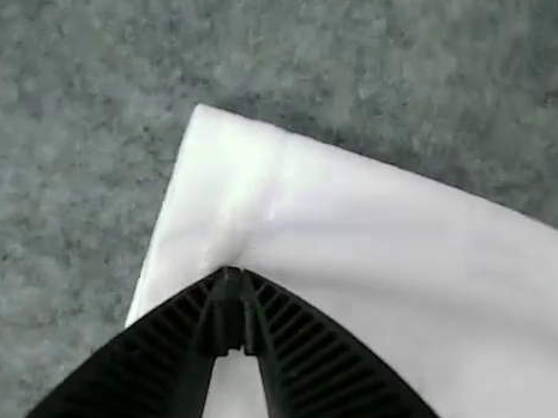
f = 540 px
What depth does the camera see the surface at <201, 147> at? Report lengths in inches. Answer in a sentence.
From where the picture was taken, the surface at <201, 147> is about 4.5in away.
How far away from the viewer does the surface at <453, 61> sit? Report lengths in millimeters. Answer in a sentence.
The surface at <453, 61> sits 117mm from the camera.
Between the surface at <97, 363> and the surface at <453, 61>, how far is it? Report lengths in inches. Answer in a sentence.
The surface at <453, 61> and the surface at <97, 363> are 3.6in apart.
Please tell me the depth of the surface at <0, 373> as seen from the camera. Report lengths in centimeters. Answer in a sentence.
The range from the camera to the surface at <0, 373> is 11.8cm.
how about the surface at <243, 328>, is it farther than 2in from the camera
yes
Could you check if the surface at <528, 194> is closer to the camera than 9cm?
no
